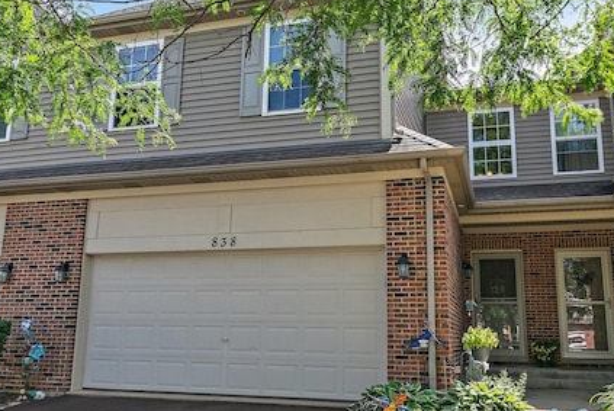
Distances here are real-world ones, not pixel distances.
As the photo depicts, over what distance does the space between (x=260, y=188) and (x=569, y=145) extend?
7225mm

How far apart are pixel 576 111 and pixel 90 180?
22.6 ft

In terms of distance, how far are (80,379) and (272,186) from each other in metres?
4.37

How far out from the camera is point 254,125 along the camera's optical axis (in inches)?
349

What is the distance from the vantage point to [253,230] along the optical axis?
8042 millimetres

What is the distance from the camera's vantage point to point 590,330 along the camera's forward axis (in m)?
10.3

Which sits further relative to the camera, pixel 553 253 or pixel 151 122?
pixel 553 253

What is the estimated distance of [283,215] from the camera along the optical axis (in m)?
7.94

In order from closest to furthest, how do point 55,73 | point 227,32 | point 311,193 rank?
point 55,73 → point 311,193 → point 227,32

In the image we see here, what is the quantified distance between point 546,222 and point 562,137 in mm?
2078

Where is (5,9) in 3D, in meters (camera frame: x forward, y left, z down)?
(6.60, 3.67, -2.38)

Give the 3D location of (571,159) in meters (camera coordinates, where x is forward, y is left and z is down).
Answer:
(11.46, -5.62, -0.99)

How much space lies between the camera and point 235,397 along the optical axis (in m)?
7.77

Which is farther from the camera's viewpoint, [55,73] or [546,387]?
[546,387]

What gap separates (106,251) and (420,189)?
16.6 feet

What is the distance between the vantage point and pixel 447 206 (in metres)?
7.87

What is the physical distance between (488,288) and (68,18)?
29.4 feet

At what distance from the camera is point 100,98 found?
6.98 metres

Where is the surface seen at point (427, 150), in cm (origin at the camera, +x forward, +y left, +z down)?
(708, -158, -72)

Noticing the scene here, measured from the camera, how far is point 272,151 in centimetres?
844

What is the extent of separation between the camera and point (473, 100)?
5.71m

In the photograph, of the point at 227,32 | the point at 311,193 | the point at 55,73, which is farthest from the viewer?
the point at 227,32
